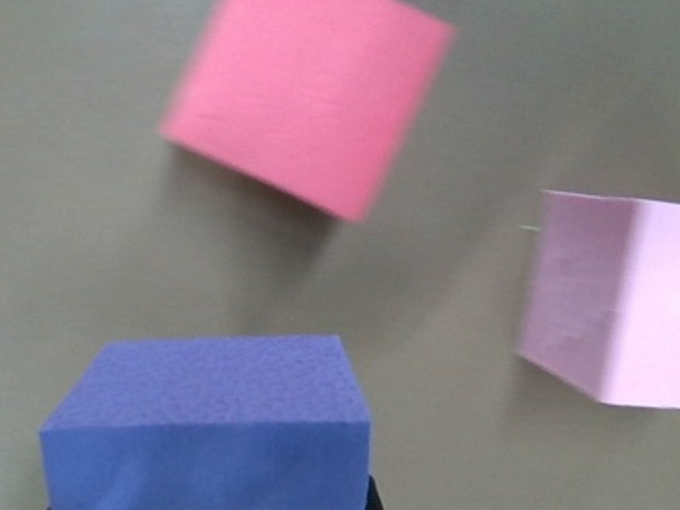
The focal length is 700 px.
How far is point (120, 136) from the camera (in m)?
0.24
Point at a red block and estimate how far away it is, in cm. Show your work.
Location: (306, 75)
Opposite edges: (205, 31), (406, 130)
Span in pixels = sqrt((406 - 205)^2 + (130 - 31)^2) = 224 px
Physical span ≈ 6.1 cm
Distance from the camera = focal length * physical span / span in pixels = 700 * 6.1 / 224 = 19.1 cm
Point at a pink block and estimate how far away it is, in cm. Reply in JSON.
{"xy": [675, 301], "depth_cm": 20.8}
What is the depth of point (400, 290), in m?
0.26
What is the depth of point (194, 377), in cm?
15.1
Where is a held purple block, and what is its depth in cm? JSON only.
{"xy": [207, 451], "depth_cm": 12.6}
